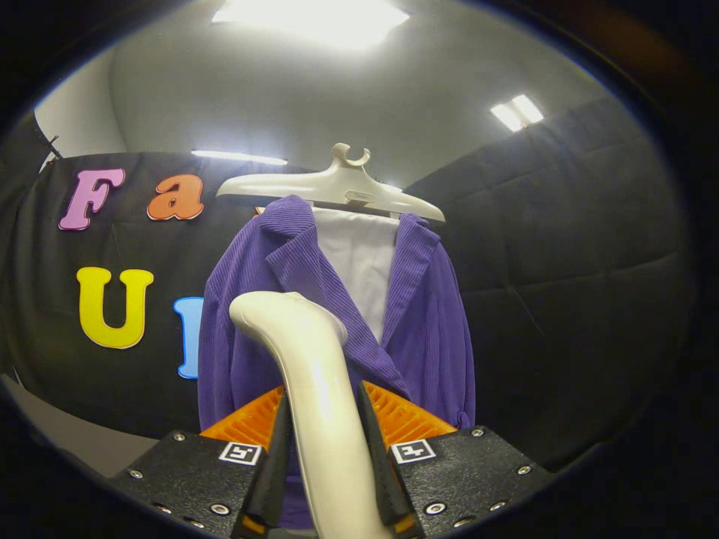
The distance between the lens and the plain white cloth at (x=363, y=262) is 32 cm.
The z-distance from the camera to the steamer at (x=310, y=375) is 11 cm.
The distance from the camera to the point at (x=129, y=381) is 44 cm.
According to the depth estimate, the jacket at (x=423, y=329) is 31 cm from the camera.
